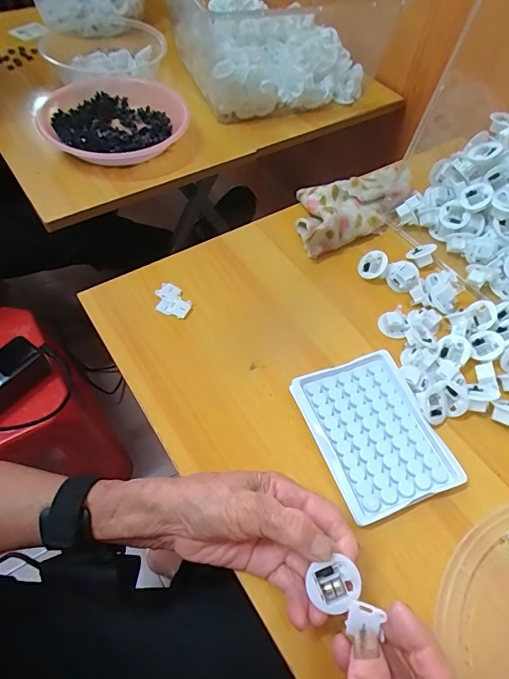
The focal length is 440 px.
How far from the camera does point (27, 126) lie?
0.500 m

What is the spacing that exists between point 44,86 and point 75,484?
1.637 ft

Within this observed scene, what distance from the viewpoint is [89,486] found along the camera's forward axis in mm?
303

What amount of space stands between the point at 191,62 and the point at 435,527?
2.059 ft

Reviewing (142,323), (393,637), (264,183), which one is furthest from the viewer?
(264,183)

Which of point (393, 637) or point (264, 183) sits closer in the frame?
point (393, 637)

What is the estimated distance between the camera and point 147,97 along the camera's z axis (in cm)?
52.8

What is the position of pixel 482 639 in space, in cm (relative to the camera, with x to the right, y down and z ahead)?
(15.4, 20.2, 29.4)

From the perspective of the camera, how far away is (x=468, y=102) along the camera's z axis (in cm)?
49.4

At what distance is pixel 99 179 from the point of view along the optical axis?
0.497m

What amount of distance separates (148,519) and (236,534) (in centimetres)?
6.1

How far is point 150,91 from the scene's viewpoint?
52.4 cm

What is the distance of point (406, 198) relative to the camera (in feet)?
1.653

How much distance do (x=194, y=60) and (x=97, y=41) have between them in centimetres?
12.4

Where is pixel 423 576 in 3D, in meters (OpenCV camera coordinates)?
(0.126, 0.176, 0.324)

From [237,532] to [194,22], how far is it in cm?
61.3

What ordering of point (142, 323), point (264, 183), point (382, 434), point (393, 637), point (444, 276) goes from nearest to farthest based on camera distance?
point (393, 637), point (382, 434), point (142, 323), point (444, 276), point (264, 183)

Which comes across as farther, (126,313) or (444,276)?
(444,276)

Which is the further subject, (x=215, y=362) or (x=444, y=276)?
(x=444, y=276)

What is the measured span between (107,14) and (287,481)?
55.3 centimetres

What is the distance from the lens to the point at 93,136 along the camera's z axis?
20.24 inches

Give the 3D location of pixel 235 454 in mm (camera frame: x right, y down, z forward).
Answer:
(-16, 94, 360)

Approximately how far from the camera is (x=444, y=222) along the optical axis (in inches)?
18.91
